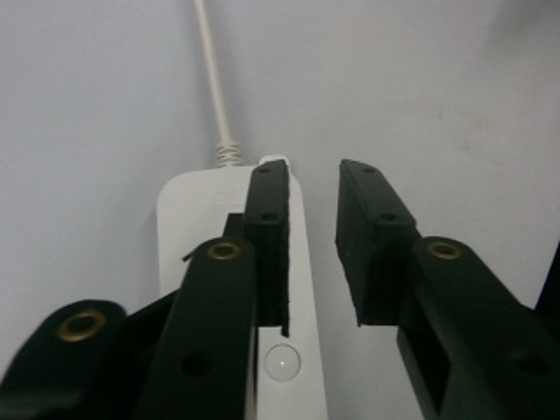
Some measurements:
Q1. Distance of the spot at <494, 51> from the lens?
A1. The camera is 0.225 meters from the spot at <494, 51>.

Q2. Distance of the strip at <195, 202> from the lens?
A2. The camera is 0.176 meters from the strip at <195, 202>.

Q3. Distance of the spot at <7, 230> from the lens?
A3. The camera is 0.206 meters from the spot at <7, 230>.

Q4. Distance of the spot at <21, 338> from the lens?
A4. The camera is 0.194 meters from the spot at <21, 338>.

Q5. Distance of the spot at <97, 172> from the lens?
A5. The camera is 0.212 meters from the spot at <97, 172>.

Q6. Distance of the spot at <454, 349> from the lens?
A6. The camera is 0.057 meters from the spot at <454, 349>.

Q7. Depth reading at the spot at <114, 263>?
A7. Looks like 0.201 meters.

